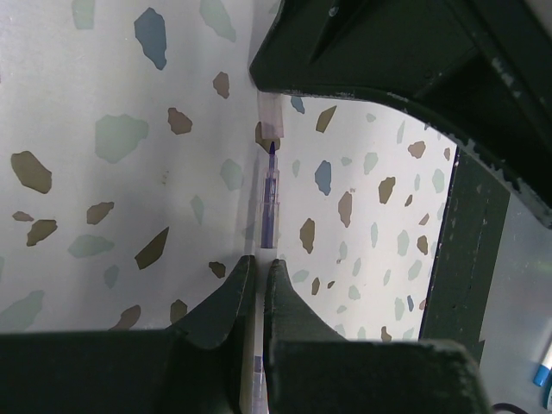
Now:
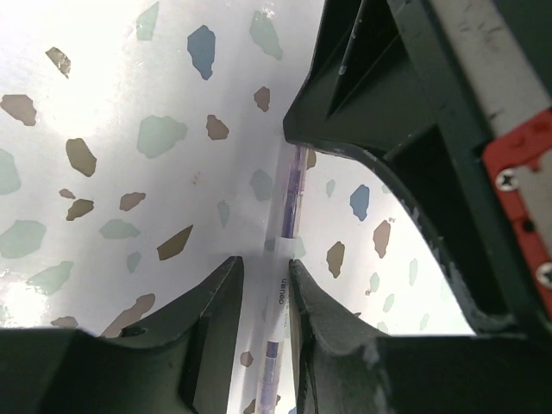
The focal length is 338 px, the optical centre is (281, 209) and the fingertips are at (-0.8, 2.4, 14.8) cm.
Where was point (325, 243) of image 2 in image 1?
[297, 222]
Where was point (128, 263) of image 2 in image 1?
[105, 279]
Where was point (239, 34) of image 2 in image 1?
[189, 16]
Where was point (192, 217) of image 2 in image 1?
[167, 219]
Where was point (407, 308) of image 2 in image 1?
[372, 268]
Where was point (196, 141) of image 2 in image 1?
[159, 138]
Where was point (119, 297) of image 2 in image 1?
[102, 316]
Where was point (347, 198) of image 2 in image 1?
[312, 176]
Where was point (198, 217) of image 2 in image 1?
[173, 218]
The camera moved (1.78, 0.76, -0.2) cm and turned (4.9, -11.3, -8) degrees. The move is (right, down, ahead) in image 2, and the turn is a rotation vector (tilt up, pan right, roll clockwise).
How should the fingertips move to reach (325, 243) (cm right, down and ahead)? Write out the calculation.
Match in image 1: (297, 222)
Lens distortion: small
Corrected for the turn = (297, 222) rotated by (-4.9, 11.3, 8) degrees = (361, 259)
Parallax in x = 361 - 325 = 36 px
Pixels from centre = 361 - 281 = 80 px
Depth = (focal length * move right - pixels from centre * move ahead) / parallax = (338 * 1.78 - 80 * (-0.2)) / 36 = (601.64 - (-16)) / 36 = 617.64 / 36 = 17.2 cm
Right of the camera = (x - centre x) * depth / focal length = (325 - 281) * 17.2 / 338 = 2.2 cm
Down from the camera = (y - centre y) * depth / focal length = (243 - 209) * 17.2 / 338 = 1.7 cm
Offset = (right, down, depth) - fingertips = (2.2, 1.7, 17.2) - (-0.8, 2.4, 14.8) = (3.0, -0.7, 2.4) cm
Between the fingers? no
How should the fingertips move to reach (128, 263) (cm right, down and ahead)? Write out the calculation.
Match in image 1: (105, 279)
Lens distortion: small
Corrected for the turn = (105, 279) rotated by (-4.9, 11.3, 8) degrees = (171, 283)
Parallax in x = 171 - 128 = 43 px
Pixels from centre = 171 - 281 = -110 px
Depth = (focal length * move right - pixels from centre * move ahead) / parallax = (338 * 1.78 - (-110) * (-0.2)) / 43 = (601.64 - 22) / 43 = 579.64 / 43 = 13.5 cm
Right of the camera = (x - centre x) * depth / focal length = (128 - 281) * 13.5 / 338 = -6.1 cm
Down from the camera = (y - centre y) * depth / focal length = (263 - 209) * 13.5 / 338 = 2.2 cm
Offset = (right, down, depth) - fingertips = (-6.1, 2.2, 13.5) - (-0.8, 2.4, 14.8) = (-5.3, -0.2, -1.3) cm
Between the fingers? no
